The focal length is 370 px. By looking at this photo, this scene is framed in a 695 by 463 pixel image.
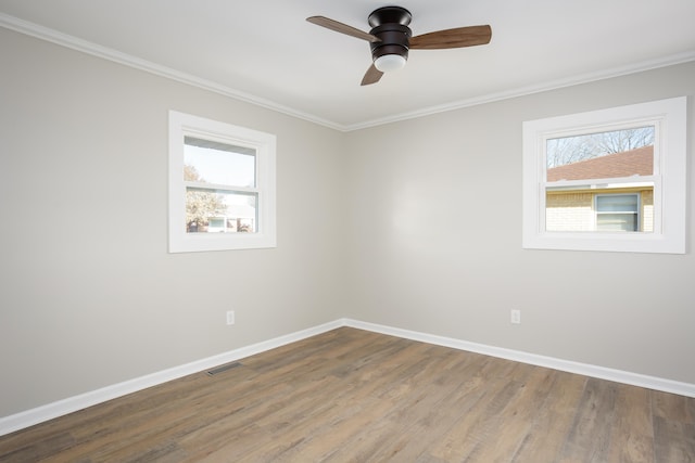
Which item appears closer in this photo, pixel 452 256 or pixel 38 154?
pixel 38 154

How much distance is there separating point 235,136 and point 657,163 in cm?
364

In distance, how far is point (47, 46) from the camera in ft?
8.25

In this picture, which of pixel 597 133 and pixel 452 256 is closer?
pixel 597 133

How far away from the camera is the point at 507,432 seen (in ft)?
7.70

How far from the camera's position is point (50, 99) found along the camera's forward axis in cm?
253

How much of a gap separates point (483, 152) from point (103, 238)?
3436mm

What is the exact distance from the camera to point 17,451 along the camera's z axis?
7.00 feet

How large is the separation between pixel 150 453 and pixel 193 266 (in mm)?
1540

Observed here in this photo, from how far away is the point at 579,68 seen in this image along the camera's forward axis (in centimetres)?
307

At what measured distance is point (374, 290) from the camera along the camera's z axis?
464cm

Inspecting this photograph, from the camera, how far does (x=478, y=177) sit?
382cm

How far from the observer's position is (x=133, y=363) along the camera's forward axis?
290cm

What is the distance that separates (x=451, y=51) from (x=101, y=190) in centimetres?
277

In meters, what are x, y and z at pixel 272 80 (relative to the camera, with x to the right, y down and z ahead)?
(-0.67, -1.34, 3.34)

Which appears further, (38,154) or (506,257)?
(506,257)

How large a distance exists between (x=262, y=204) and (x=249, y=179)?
0.94 ft

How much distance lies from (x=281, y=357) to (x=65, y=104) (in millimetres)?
2717

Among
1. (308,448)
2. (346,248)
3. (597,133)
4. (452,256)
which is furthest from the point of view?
(346,248)

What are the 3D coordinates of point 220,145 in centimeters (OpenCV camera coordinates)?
(-122, -83, 361)

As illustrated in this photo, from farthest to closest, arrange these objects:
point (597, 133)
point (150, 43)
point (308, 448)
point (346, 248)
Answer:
1. point (346, 248)
2. point (597, 133)
3. point (150, 43)
4. point (308, 448)

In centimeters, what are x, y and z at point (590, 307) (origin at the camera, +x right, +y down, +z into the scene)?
(209, 65, 322)

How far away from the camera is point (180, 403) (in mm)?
2709
